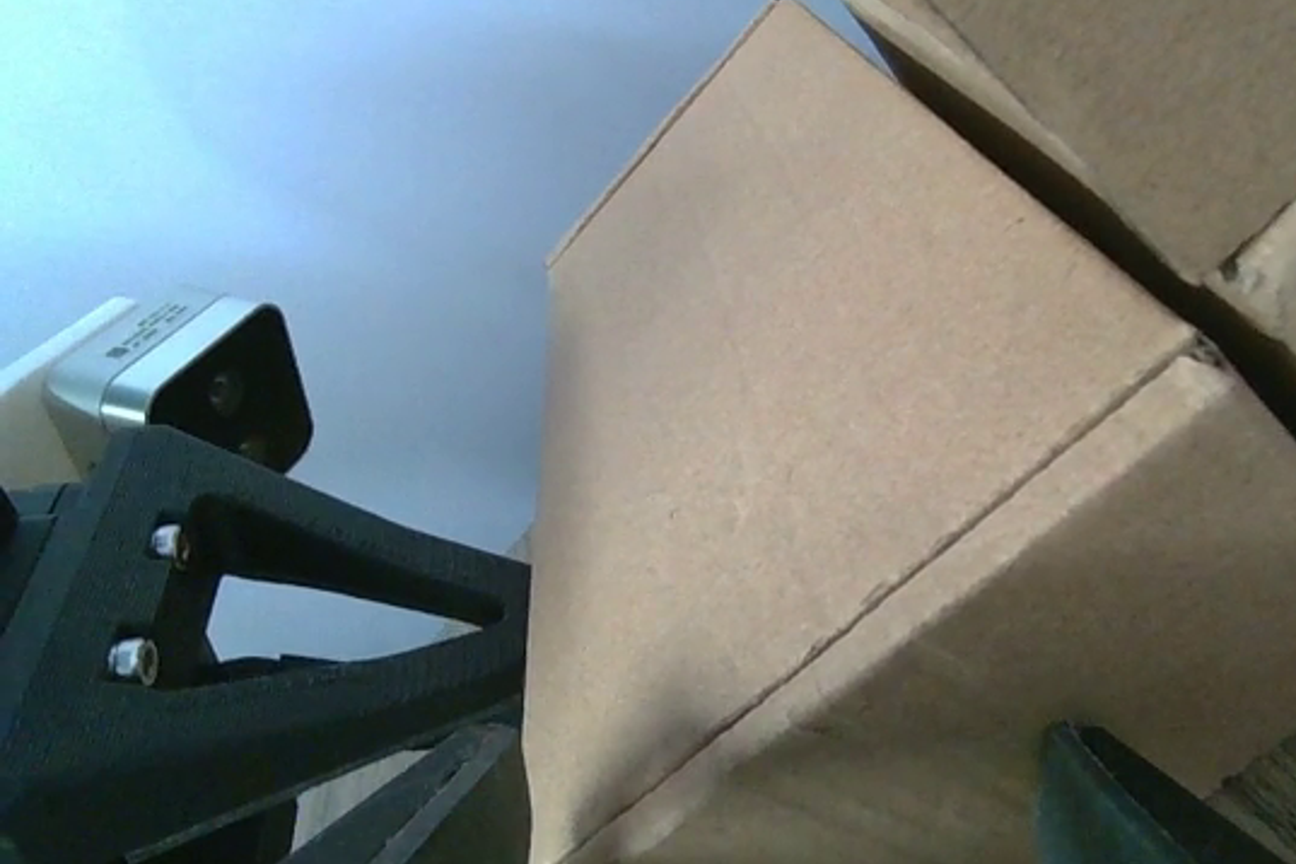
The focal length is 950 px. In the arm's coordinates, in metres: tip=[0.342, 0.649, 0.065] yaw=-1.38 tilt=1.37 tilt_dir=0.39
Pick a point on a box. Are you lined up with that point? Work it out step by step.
Box: pixel (903, 493)
Where the gripper would land if lowered straight down: (783, 784)
Offset right in the picture ≈ 0.027 m
Offset up in the picture ≈ 0.014 m
Picture right, in the arm's axes = (cos(yaw), sin(yaw)) = (cos(-1.38), sin(-1.38)) = (0.190, -0.982)
Picture up, in the arm's axes = (-sin(yaw), cos(yaw)) = (0.982, 0.190)
Move = offset right · picture right + offset up · picture up = 0.027 · (0.190, -0.982) + 0.014 · (0.982, 0.190) = (0.019, -0.024) m
Target = tip + move = (0.342, 0.649) + (0.019, -0.024) = (0.361, 0.625) m
Distance to move = √(0.019² + (-0.024)²) = 0.031 m
Lined up (within 0.02 m)? 0.031 ≥ 0.02, so no
